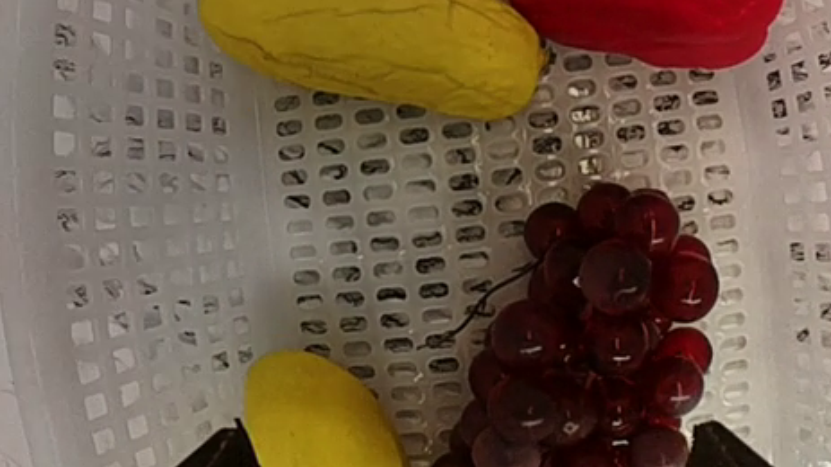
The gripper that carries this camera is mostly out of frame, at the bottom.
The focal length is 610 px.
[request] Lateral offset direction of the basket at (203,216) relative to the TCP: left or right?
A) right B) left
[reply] B
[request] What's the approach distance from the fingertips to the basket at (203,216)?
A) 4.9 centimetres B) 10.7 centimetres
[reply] B
